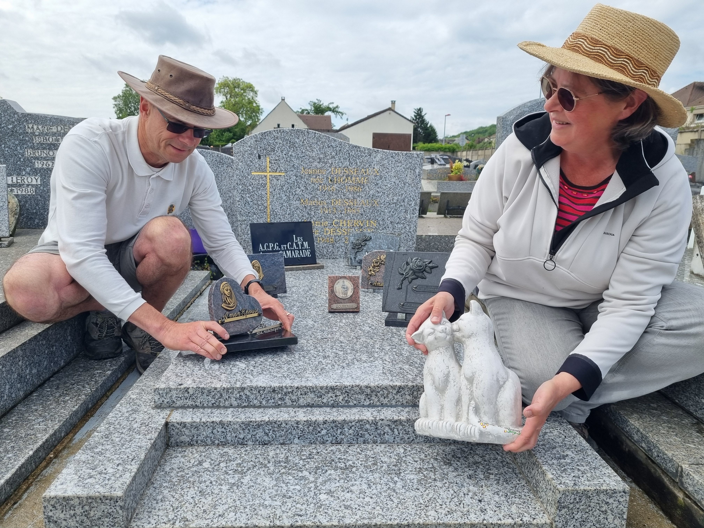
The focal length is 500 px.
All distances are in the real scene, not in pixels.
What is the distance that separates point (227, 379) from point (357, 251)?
7.35 ft

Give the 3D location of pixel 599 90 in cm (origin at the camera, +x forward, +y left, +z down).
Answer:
(168, -84, -59)

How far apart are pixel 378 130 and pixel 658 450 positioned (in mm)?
44501

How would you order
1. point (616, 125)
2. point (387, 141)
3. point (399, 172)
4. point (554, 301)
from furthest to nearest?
point (387, 141) > point (399, 172) > point (554, 301) > point (616, 125)

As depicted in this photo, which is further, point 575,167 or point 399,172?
point 399,172

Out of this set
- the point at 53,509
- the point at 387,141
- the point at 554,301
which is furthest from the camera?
the point at 387,141

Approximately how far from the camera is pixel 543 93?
1.85 m

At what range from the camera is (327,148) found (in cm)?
442

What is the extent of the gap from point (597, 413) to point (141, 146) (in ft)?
7.98

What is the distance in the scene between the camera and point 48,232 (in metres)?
2.39

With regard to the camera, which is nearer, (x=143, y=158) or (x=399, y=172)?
(x=143, y=158)

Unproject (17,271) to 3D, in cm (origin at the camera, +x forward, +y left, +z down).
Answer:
(217, 147, 3)

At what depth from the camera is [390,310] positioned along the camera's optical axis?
2.79 metres

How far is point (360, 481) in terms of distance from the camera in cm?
173

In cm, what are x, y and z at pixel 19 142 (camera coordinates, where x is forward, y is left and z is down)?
(512, 344, -125)

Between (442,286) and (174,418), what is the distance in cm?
117

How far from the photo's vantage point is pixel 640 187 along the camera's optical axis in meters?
1.78

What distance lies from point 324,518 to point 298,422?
44cm

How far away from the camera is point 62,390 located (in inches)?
92.0

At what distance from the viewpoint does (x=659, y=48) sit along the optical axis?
165cm

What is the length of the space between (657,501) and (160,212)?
2499 millimetres

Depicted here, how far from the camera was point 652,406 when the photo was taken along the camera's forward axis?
6.87 feet

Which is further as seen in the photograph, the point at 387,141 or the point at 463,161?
the point at 463,161
